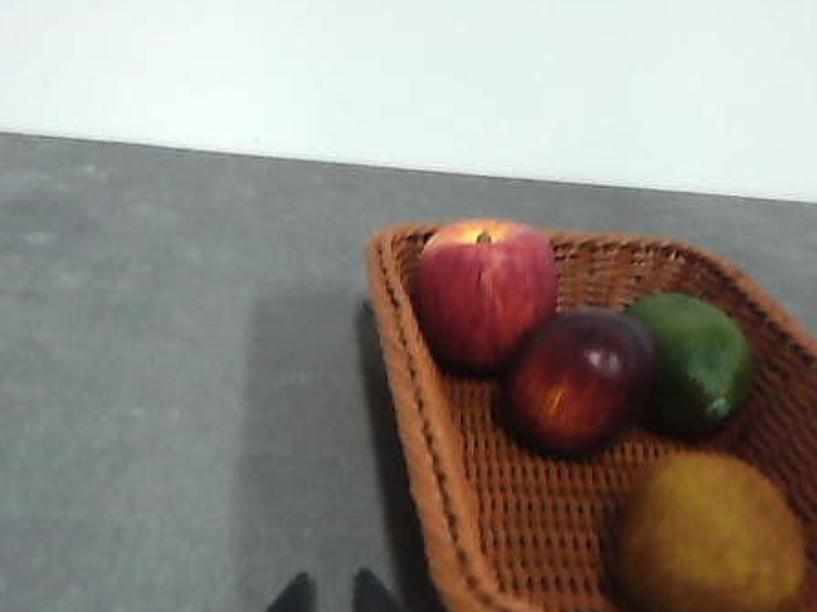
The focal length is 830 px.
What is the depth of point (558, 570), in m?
0.304
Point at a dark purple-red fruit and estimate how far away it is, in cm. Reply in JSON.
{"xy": [576, 379], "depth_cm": 33.5}
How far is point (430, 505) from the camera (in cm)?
24.9
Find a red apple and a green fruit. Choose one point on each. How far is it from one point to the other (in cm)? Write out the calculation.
Red apple: pixel (487, 291), depth ≈ 37.9 cm
Green fruit: pixel (691, 362), depth ≈ 36.0 cm
Difference across the image ≈ 9.1 cm
Depth difference = 37.9 - 36.0 = 1.9 cm
Total distance = sqrt(difference across the image^2 + depth difference^2) = sqrt(9.1^2 + 1.9^2) = 9.3 cm
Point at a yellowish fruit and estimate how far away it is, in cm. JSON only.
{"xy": [706, 543], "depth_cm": 26.3}
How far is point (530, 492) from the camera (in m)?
0.341
